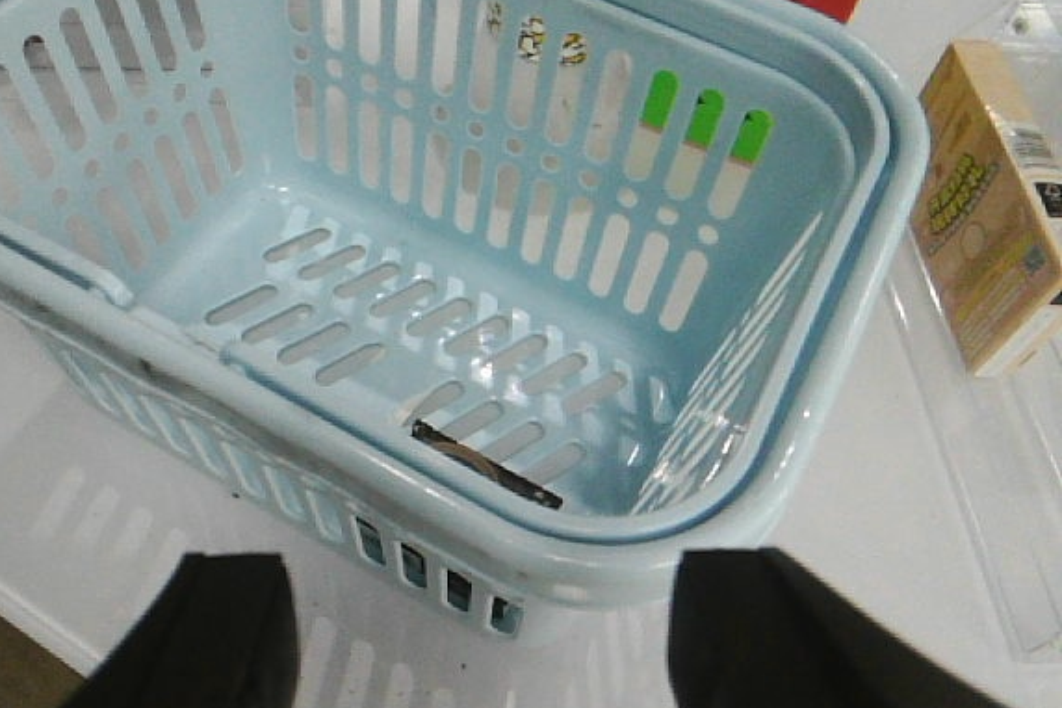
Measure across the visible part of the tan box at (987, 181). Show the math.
Physical size ≈ 17.1 cm
Opposite edges: (987, 43), (987, 374)
Apparent size = 374 - 43 = 331 px
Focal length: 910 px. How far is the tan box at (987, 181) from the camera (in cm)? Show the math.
Distance from the camera = focal length × physical size / apparent size = 910 × 17.1 / 331 = 47.0 cm
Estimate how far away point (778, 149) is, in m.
0.338
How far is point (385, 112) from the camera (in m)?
0.434
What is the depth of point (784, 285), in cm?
30.5
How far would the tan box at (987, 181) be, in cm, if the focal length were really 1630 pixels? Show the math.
Distance from the camera = focal length × physical size / apparent size = 1630 × 17.1 / 331 = 84.2 cm
